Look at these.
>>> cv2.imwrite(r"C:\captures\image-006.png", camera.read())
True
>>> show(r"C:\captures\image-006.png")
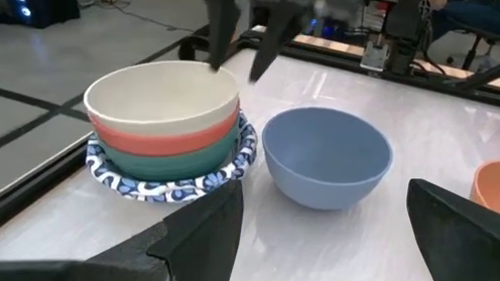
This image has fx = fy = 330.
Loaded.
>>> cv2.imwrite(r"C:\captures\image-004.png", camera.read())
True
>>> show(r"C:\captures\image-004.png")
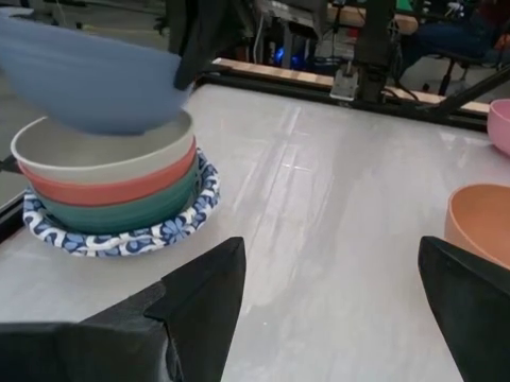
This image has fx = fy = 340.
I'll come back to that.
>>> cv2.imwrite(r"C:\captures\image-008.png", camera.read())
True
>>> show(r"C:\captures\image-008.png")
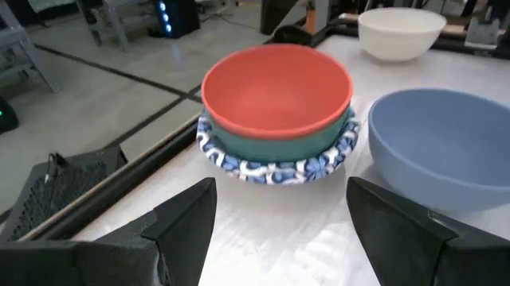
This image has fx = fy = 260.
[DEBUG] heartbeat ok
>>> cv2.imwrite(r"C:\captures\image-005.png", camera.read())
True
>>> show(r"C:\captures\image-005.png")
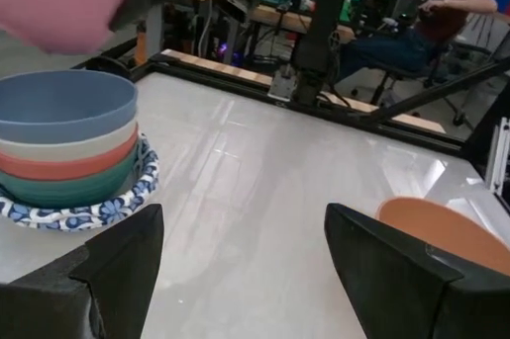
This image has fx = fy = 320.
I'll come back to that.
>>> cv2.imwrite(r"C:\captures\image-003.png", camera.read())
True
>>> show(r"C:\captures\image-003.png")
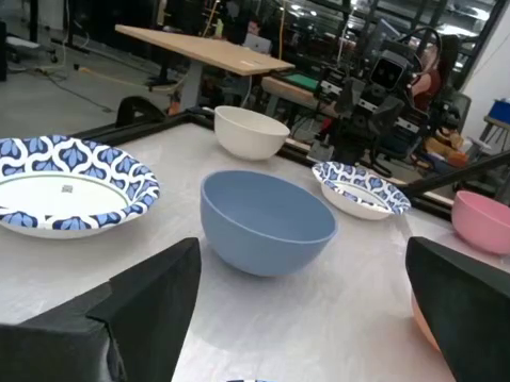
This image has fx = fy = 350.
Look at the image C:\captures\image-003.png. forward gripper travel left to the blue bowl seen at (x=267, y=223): 302 millimetres
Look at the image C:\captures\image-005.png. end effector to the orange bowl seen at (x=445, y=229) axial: 250 millimetres
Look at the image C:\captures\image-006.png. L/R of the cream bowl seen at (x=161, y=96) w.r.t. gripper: left
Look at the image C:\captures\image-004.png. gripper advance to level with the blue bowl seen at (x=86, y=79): 158 millimetres
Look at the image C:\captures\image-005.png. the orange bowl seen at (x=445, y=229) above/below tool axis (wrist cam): down: 157 millimetres
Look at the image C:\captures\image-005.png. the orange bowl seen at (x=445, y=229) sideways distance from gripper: right: 278 millimetres
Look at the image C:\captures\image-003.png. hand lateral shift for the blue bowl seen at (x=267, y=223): left: 17 millimetres
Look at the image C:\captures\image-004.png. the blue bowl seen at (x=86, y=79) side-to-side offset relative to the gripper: left: 163 millimetres
